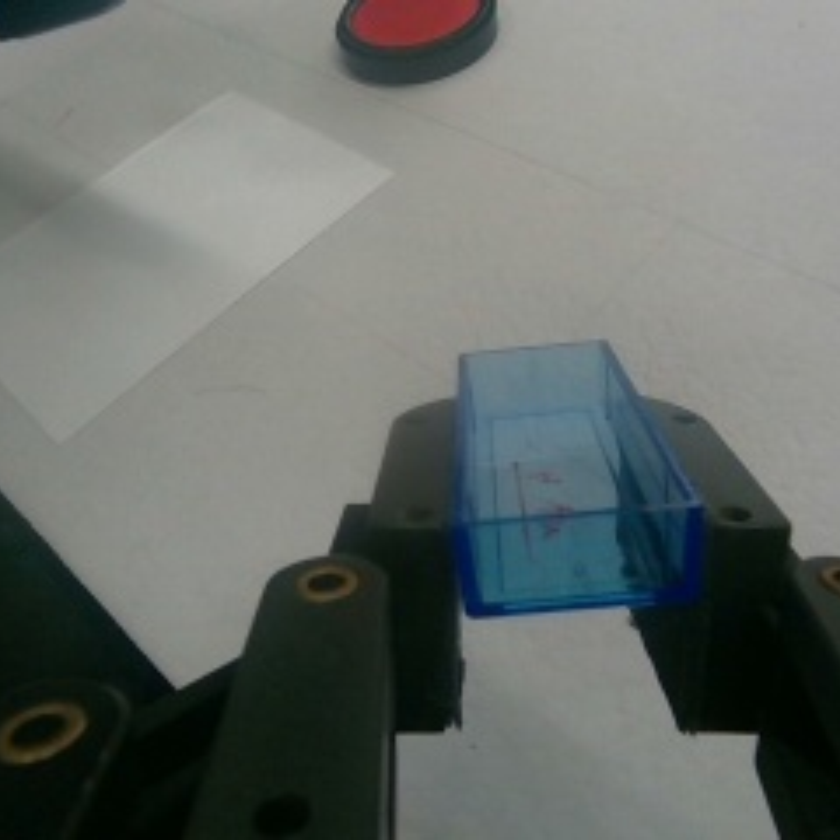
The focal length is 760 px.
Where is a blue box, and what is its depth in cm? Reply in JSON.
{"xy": [575, 519], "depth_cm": 7.5}
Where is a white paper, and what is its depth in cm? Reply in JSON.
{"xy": [103, 288], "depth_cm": 27.0}
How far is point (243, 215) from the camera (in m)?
0.281
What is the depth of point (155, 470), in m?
0.223
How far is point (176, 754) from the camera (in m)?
0.062
